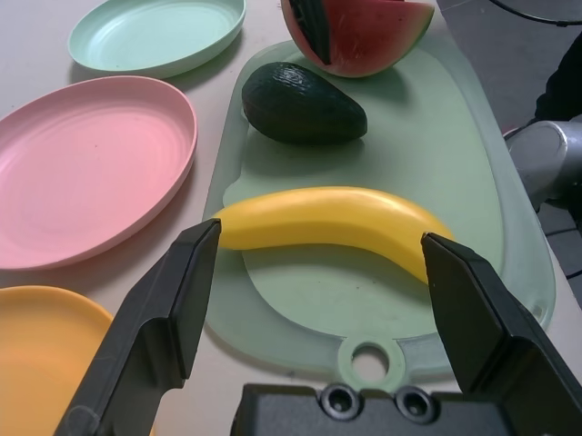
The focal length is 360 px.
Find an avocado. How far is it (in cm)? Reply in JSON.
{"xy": [292, 104], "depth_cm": 23.9}
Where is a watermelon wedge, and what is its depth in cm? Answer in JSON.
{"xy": [356, 54], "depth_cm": 29.1}
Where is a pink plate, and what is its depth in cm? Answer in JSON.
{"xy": [97, 153], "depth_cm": 29.1}
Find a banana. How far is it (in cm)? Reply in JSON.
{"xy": [376, 222], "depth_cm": 18.8}
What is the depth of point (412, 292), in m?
0.189
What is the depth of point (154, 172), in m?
0.272
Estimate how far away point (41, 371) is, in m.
0.190
